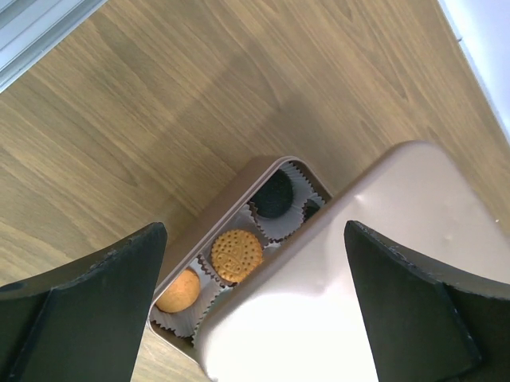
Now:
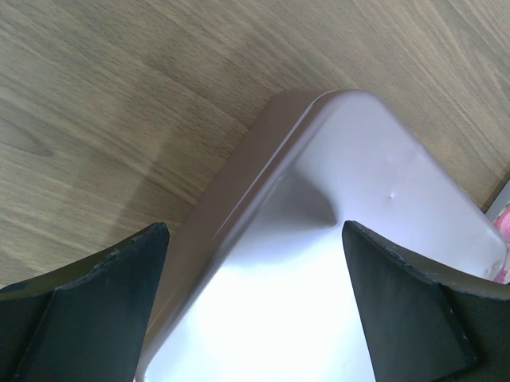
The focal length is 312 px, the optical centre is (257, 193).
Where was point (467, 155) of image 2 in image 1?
hidden
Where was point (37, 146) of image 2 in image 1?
[130, 179]
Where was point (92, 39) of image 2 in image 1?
[176, 126]
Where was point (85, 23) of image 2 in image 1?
[175, 118]
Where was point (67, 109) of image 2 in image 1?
[153, 161]
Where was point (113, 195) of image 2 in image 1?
[164, 216]
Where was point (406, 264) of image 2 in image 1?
on the gripper
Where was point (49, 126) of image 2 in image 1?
[140, 169]
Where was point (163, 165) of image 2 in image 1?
[198, 202]
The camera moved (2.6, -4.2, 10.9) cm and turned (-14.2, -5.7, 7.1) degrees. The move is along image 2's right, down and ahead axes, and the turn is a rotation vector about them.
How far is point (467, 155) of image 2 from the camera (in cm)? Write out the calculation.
Match in image 1: hidden, so can't triangulate
Estimated depth ≈ 26.9 cm
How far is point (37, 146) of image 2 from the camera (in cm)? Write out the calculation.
Match in image 1: (130, 179)
Lens distortion: small
Without the rotation = (130, 179) rotated by (14.2, 5.7, -7.1) degrees = (156, 115)
Disparity in x = 156 − 37 = 119 px
Pixels from centre = 156 − 257 = -101 px
Depth = (focal length × move right − pixels from centre × move ahead) ÷ disparity = (312 × 2.6 − (-101) × 10.9) ÷ 119 = (811.2 − (-1100.9)) ÷ 119 = 1912.1 ÷ 119 = 16.1 cm
